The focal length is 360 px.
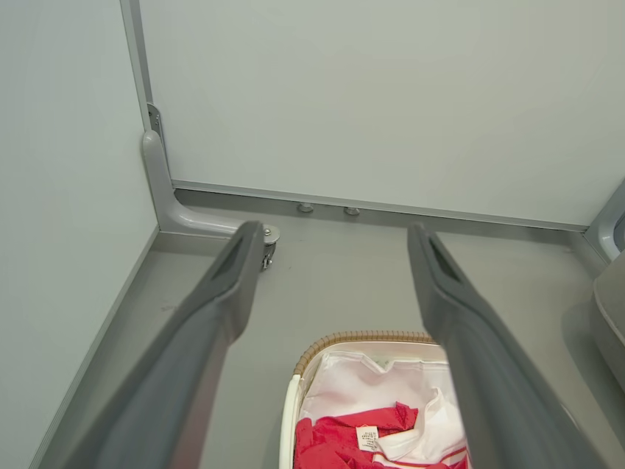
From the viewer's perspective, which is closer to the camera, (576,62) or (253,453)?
(253,453)

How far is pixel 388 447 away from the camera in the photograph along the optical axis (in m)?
0.415

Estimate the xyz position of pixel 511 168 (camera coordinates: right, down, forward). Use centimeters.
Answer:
(39.8, -13.3, 69.5)

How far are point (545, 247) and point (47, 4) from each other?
97.8 centimetres

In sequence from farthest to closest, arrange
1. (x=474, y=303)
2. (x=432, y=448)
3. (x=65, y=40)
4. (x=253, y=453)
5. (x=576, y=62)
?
(x=576, y=62)
(x=253, y=453)
(x=432, y=448)
(x=65, y=40)
(x=474, y=303)

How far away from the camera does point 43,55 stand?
0.991 feet

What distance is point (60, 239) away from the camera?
14.53 inches

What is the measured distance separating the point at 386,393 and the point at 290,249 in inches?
13.65

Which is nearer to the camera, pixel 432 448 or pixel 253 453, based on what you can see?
pixel 432 448

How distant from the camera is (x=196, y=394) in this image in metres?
0.066

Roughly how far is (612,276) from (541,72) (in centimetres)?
35.6

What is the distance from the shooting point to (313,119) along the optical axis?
24.89 inches

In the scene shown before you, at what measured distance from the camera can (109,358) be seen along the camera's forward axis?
1.765 ft

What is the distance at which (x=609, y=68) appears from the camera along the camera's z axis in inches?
21.93

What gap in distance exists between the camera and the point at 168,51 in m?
0.556

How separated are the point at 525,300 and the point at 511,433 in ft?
2.511

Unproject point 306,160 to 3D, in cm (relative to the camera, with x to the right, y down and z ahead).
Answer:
(-1.0, -14.5, 68.8)

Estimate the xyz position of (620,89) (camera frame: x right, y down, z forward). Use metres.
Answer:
(0.543, -0.255, 0.581)

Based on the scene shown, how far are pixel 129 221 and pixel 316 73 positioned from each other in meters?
0.370

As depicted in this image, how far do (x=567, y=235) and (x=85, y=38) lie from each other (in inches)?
41.00

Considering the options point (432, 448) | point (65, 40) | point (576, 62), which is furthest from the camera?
point (576, 62)

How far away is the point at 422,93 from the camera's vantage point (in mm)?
597
